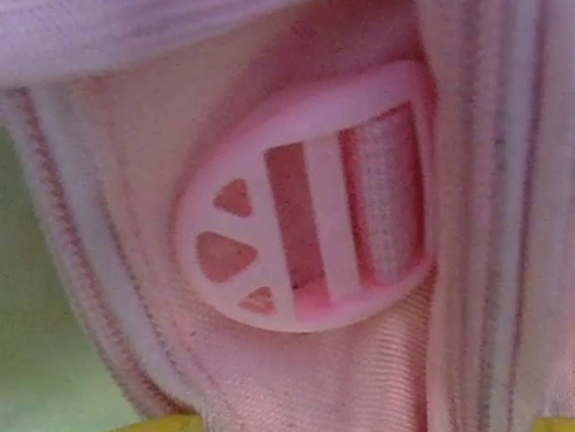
vertically in the picture, does the pink plastic buckle go down or up to reach the pink backpack at (411,144)?

up

Which way, left or right, should the pink backpack at (411,144) be dragged across the image to reach the pink plastic buckle?

left

